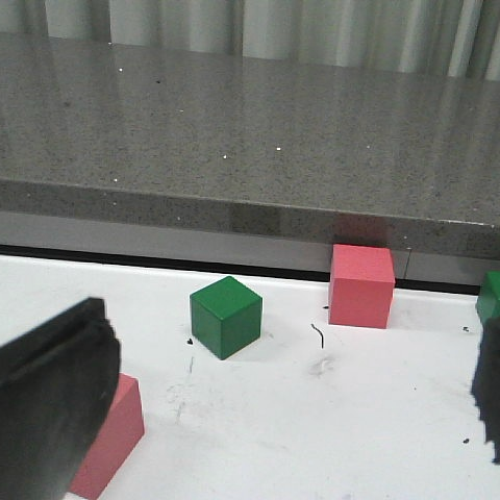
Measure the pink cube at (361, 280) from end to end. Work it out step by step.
Real size ~ 8.0 cm
Edges: (358, 325), (365, 247)
Apparent size = sqrt((365 - 358)**2 + (325 - 247)**2) = 78 px
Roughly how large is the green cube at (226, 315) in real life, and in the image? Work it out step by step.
Real size ~ 7.1 cm
Edges: (194, 335), (257, 296)
Apparent size = sqrt((257 - 194)**2 + (335 - 296)**2) = 74 px
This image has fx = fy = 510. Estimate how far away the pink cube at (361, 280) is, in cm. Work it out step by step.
Distance = focal length * real size / apparent size = 510 * 8.0 / 78 = 52.3 cm
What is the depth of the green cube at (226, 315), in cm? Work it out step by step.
Distance = focal length * real size / apparent size = 510 * 7.1 / 74 = 48.9 cm
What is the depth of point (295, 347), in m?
0.489
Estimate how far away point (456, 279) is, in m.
0.575
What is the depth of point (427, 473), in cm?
38.8
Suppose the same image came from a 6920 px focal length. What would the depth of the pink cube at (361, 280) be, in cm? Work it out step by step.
Distance = focal length * real size / apparent size = 6920 * 8.0 / 78 = 709.7 cm
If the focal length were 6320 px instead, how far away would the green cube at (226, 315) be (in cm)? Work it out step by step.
Distance = focal length * real size / apparent size = 6320 * 7.1 / 74 = 606.4 cm
